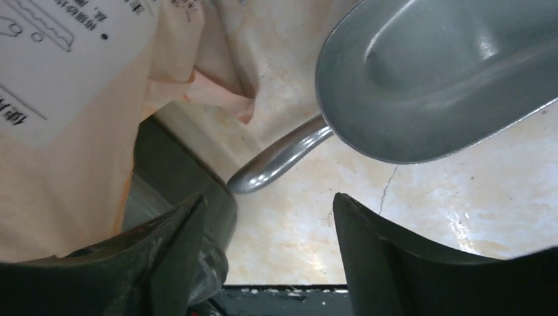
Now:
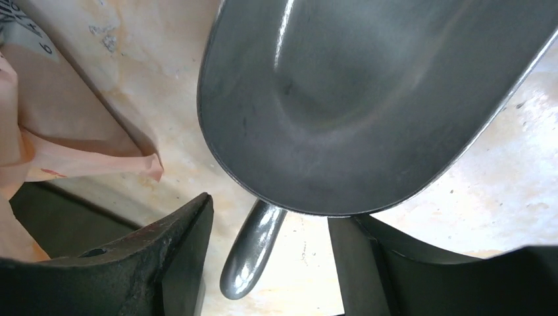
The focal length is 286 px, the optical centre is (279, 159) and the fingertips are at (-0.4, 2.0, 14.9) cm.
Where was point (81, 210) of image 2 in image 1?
[160, 132]
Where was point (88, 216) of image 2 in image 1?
[162, 138]
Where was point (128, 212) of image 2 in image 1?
[195, 143]
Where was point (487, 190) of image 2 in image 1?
[501, 183]
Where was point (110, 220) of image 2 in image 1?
[179, 147]
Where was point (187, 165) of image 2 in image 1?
[262, 111]
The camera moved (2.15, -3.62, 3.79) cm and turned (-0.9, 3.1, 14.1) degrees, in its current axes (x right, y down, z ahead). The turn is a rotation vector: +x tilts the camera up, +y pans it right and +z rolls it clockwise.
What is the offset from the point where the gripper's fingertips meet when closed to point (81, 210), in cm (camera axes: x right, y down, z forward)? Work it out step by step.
In image 1: (160, 132)
Lens distortion: small
Corrected for the turn = (160, 132) rotated by (0.9, -3.1, -14.1) degrees = (138, 159)
Parallax in x = 138 - 81 = 57 px
Pixels from centre = 138 - 279 = -141 px
Depth = (focal length * move right - pixels from centre * move ahead) / parallax = (286 * 2.15 - (-141) * 3.79) / 57 = (614.9 - (-534.39)) / 57 = 1149.29 / 57 = 20.2 cm
Right of the camera ≈ -14.2 cm
Down from the camera ≈ 3.6 cm
From the fingertips = (right, down, depth) - fingertips = (-14.2, 3.6, 20.2) - (-0.4, 2.0, 14.9) = (-13.8, 1.6, 5.3) cm
Between the fingers? no
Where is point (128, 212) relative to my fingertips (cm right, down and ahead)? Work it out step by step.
In image 1: (195, 143)
Lens distortion: small
Corrected for the turn = (195, 143) rotated by (0.9, -3.1, -14.1) degrees = (176, 161)
Parallax in y = 161 - 212 = -51 px
Pixels from centre = 161 - 159 = 2 px
Depth = (focal length * move down - pixels from centre * move ahead) / parallax = (286 * (-3.62) - 2 * 3.79) / (-51) = (-1035.32 - 7.58) / (-51) = -1042.9 / (-51) = 20.4 cm
Right of the camera = (x - centre x) * depth / focal length = (128 - 279) * 20.4 / 286 = -10.8 cm
Down from the camera = (y - centre y) * depth / focal length = (212 - 159) * 20.4 / 286 = 3.8 cm
From the fingertips = (right, down, depth) - fingertips = (-10.8, 3.8, 20.4) - (-0.4, 2.0, 14.9) = (-10.4, 1.8, 5.5) cm
Between the fingers? no
